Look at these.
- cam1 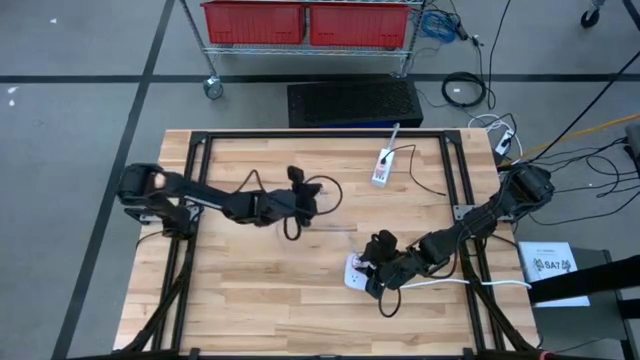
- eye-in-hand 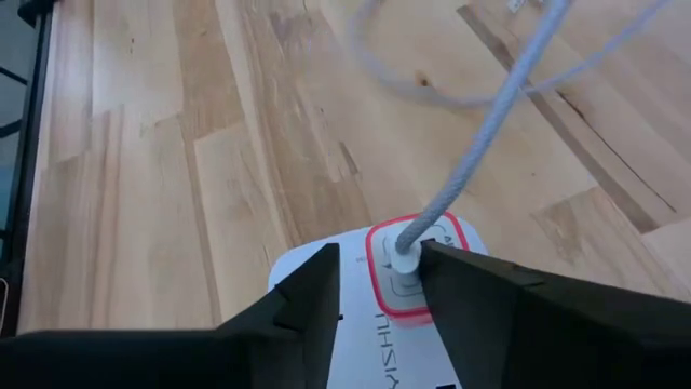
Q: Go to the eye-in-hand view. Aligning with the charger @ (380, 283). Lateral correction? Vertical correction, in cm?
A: 0.2cm right / 1.4cm down
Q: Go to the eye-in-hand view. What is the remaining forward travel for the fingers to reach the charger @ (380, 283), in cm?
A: around 0.7cm
